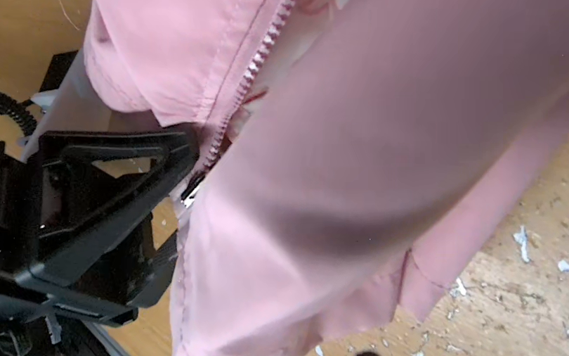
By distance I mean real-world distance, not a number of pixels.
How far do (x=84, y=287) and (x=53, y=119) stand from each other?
74 mm

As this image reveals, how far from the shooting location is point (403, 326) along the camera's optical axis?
0.236 meters

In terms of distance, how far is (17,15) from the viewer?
429 millimetres

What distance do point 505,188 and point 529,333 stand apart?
0.194 ft

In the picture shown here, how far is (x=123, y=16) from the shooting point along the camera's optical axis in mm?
162

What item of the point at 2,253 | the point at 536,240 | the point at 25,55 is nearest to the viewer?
the point at 2,253

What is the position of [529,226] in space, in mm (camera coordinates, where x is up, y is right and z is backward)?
(-14, 87, -195)

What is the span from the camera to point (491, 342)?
21.4cm

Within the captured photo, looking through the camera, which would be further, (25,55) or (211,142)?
(25,55)

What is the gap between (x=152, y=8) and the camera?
0.505ft

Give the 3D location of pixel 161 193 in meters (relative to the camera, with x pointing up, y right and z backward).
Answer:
(-0.005, -0.049, -0.182)

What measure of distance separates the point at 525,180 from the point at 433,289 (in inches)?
2.01

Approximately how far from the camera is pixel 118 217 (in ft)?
0.576

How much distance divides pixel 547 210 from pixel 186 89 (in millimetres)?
136

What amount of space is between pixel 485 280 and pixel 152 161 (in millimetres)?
149

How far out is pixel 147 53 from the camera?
6.66 inches

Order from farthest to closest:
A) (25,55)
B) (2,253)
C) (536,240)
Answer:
(25,55), (536,240), (2,253)

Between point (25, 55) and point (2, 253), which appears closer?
point (2, 253)

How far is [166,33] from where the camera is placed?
15.8 cm

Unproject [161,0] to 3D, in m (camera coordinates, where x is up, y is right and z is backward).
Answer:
(0.056, -0.041, -0.149)

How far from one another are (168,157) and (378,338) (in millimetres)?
132

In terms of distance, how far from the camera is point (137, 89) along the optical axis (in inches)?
7.58
